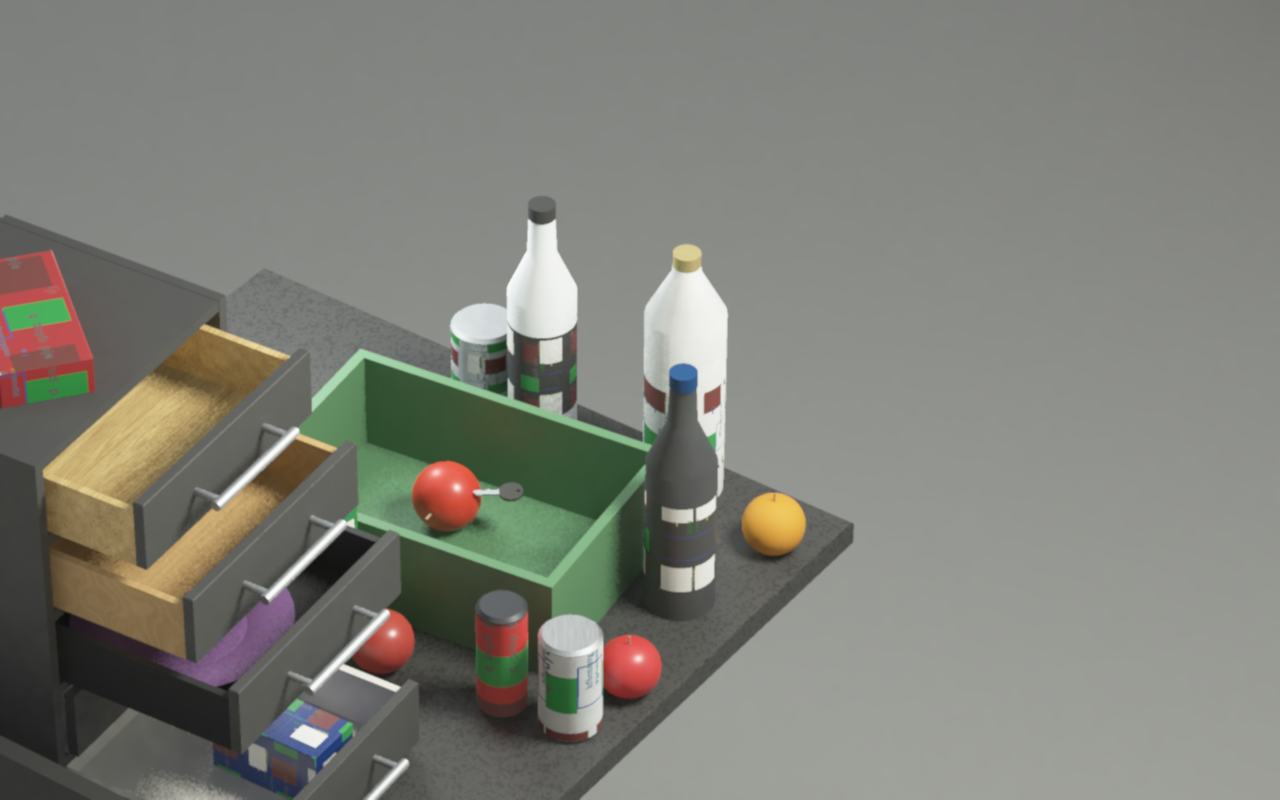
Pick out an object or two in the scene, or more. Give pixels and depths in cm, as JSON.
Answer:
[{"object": "can", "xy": [570, 678], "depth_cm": 518.8}]

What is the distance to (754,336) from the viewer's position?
284.11 inches

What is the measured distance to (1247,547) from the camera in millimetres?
6851

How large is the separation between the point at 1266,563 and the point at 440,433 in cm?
164.5

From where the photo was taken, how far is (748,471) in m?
6.971

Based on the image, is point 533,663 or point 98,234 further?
point 98,234

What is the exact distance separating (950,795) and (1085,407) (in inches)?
33.00

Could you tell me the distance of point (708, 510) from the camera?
5327 millimetres

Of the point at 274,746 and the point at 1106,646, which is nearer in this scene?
the point at 274,746

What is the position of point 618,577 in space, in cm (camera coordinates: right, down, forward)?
(-2.3, 18.8, 541.4)

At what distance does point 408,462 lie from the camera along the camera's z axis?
5.608 meters

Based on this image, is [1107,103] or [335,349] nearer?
[335,349]

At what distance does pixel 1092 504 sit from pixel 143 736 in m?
2.042

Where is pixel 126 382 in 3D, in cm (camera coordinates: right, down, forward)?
(-49.5, -1.7, 493.2)

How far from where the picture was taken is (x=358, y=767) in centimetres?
511.8

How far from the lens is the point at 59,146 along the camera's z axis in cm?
757.5

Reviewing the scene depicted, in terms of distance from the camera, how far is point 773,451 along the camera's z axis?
22.989ft

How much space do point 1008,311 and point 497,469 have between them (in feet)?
6.067
